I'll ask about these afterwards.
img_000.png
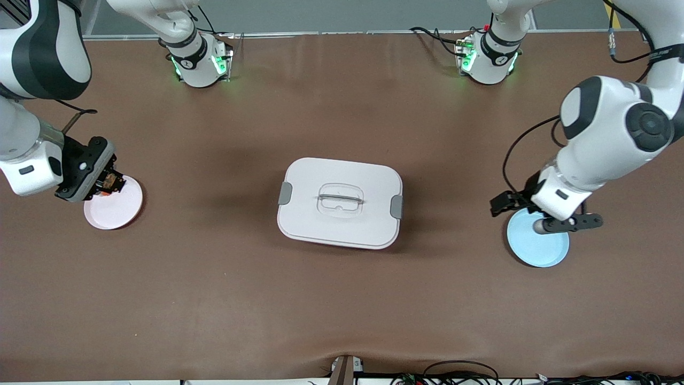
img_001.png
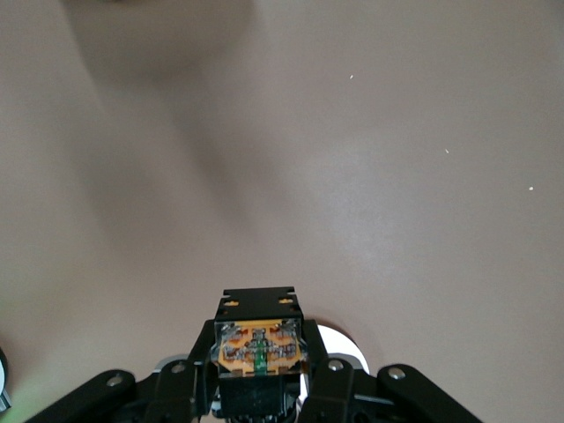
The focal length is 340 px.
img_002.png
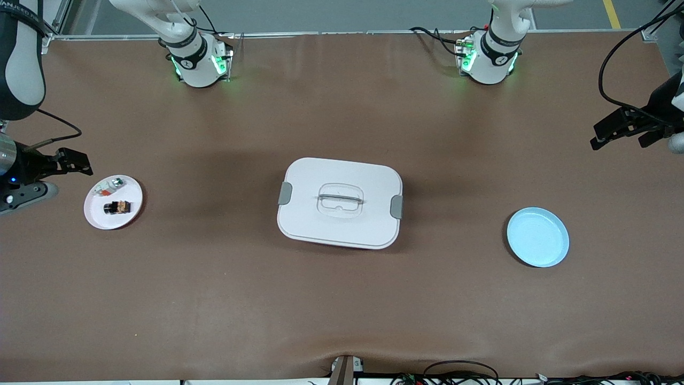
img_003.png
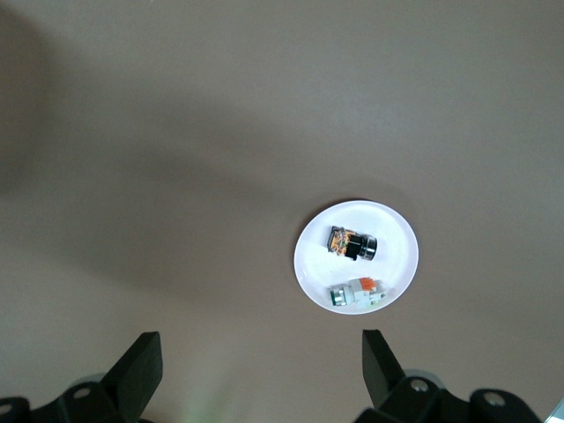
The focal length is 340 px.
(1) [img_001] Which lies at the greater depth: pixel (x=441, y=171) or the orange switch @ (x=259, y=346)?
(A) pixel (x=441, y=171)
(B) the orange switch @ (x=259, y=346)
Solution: A
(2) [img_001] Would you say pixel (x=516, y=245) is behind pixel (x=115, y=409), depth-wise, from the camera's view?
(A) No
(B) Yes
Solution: B
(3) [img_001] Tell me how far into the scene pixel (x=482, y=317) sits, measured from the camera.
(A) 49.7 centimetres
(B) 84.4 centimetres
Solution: A
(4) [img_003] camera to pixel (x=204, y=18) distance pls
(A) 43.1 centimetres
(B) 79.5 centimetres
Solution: A
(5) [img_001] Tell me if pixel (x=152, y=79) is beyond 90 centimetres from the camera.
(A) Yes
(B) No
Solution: B
